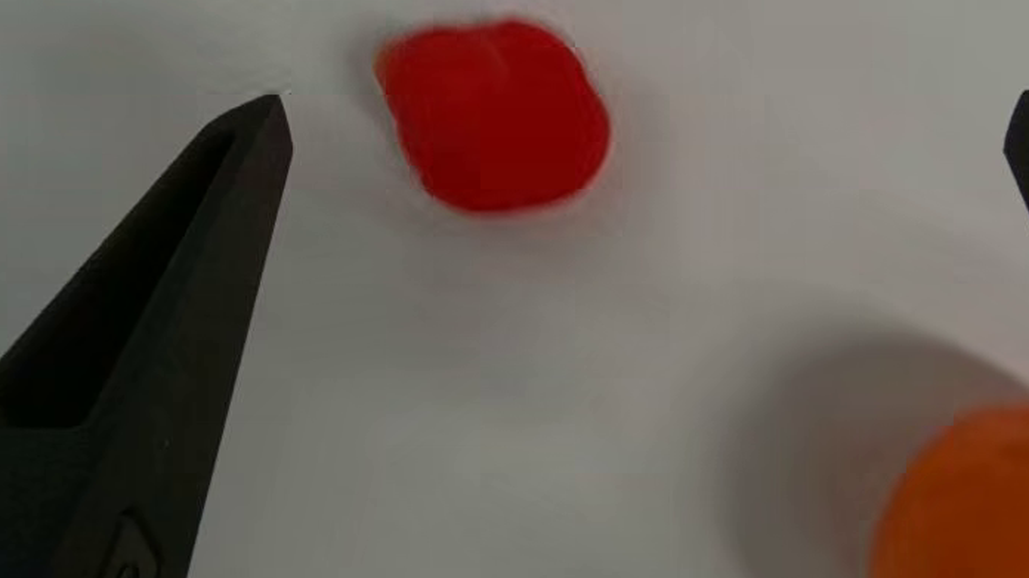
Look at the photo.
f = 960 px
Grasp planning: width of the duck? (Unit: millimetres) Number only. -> 47
